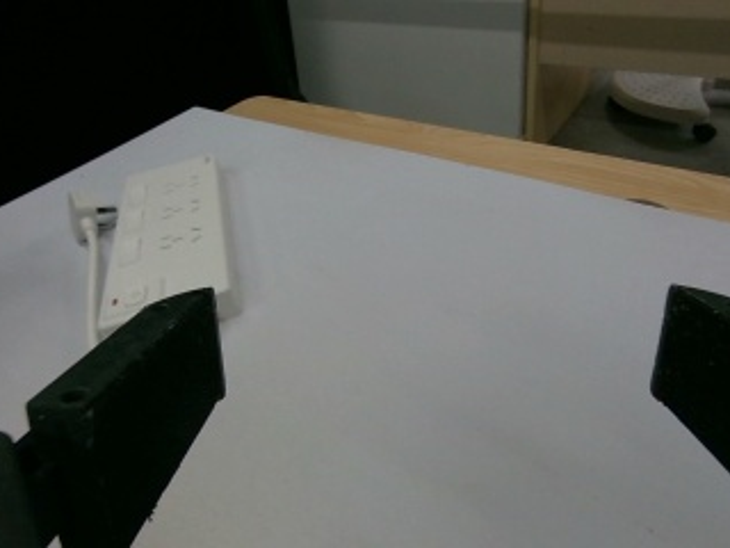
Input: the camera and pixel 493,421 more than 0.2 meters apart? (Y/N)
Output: Y
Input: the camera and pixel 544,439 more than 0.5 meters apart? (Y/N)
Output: N
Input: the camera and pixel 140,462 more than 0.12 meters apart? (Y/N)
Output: N
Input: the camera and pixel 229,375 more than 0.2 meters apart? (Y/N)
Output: Y
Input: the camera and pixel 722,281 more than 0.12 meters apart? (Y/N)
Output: Y
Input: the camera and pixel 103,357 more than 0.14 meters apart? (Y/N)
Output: N
